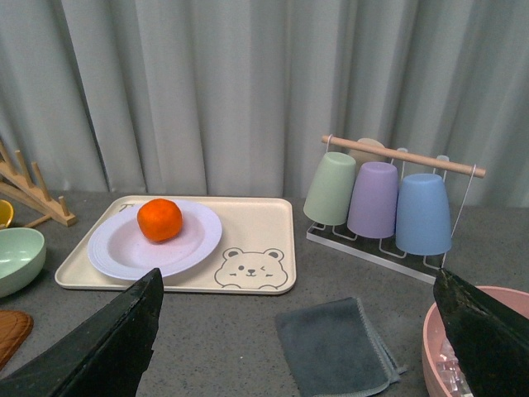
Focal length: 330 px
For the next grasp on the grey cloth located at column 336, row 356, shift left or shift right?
Right.
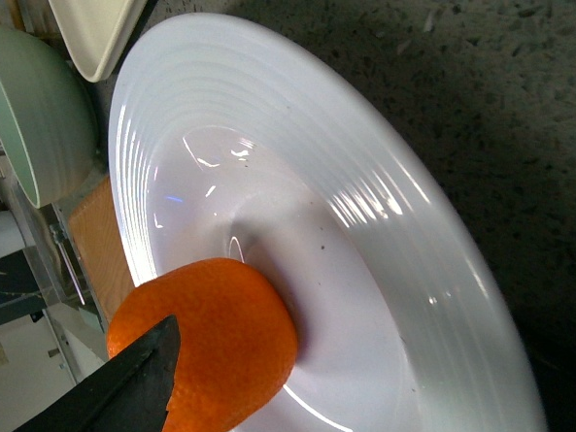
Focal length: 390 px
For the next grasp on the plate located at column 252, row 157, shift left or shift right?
Left.
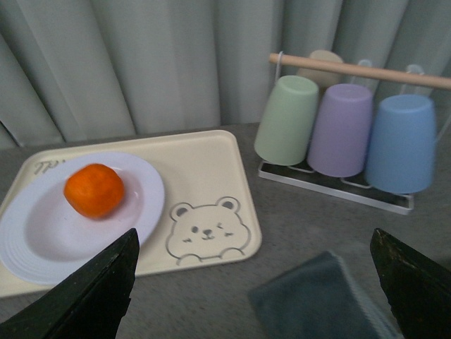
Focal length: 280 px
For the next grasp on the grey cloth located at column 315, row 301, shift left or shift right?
Right.
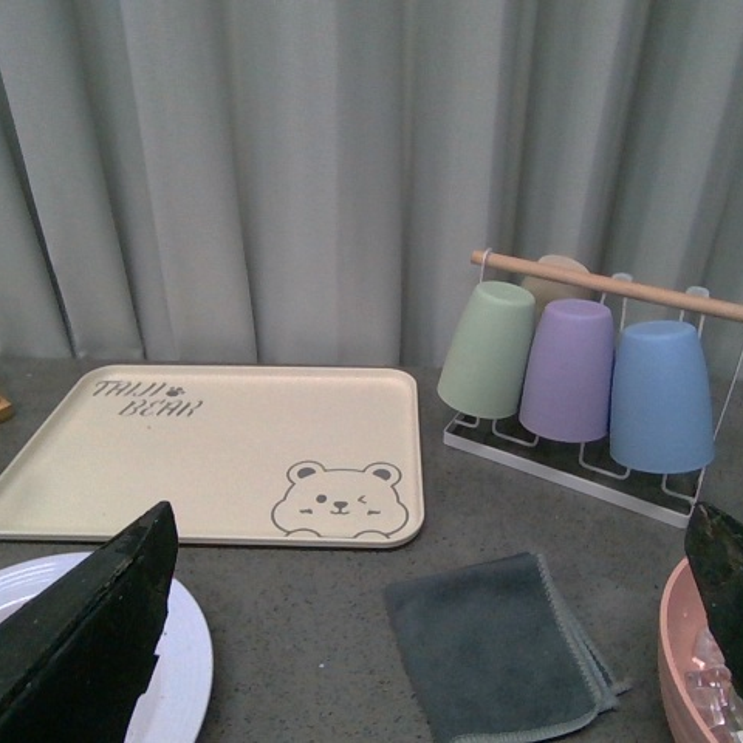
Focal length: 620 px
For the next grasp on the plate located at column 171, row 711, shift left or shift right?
Left.
